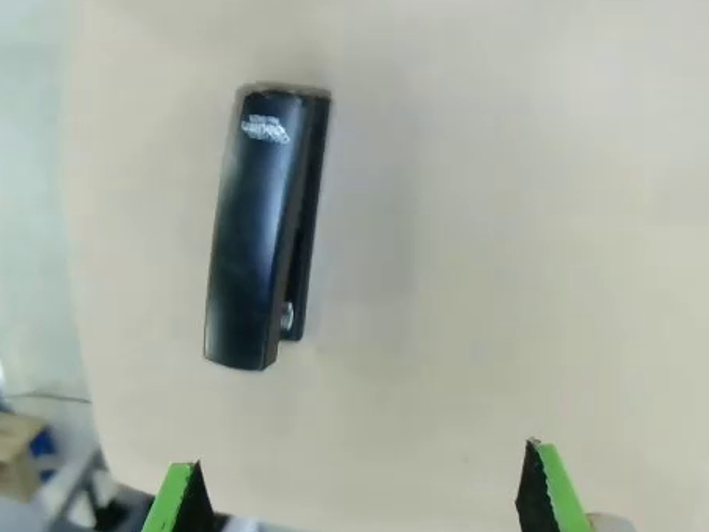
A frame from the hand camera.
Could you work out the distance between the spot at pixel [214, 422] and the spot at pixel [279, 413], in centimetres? 4 cm
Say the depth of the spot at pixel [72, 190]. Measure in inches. 11 in
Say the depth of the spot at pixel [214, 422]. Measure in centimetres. 30 cm
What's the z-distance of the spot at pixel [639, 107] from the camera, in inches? 8 in
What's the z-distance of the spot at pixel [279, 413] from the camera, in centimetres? 29 cm
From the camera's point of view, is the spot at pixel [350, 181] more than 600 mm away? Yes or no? no
